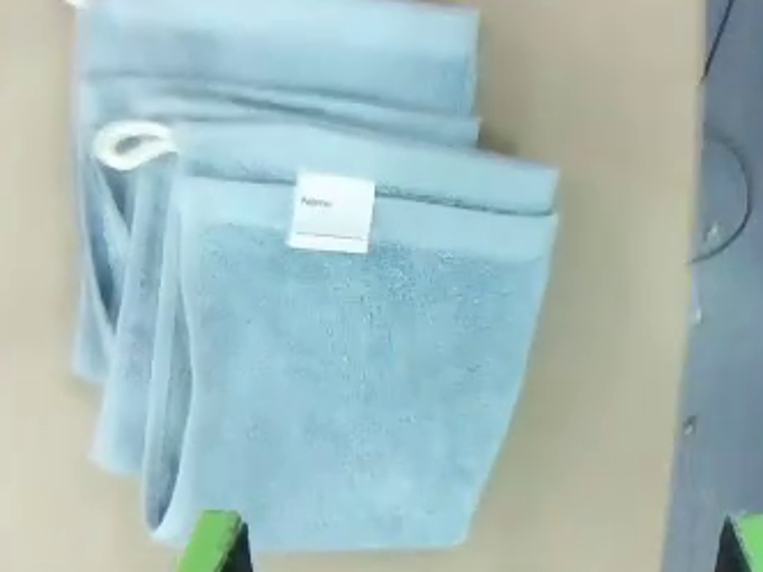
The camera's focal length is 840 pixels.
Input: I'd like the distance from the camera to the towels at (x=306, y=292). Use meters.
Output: 0.348 m
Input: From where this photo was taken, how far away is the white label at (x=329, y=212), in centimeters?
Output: 34.3 cm
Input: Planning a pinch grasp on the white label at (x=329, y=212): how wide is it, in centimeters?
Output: 3.4 cm
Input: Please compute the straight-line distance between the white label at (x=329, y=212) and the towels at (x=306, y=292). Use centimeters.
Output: 3.6 cm
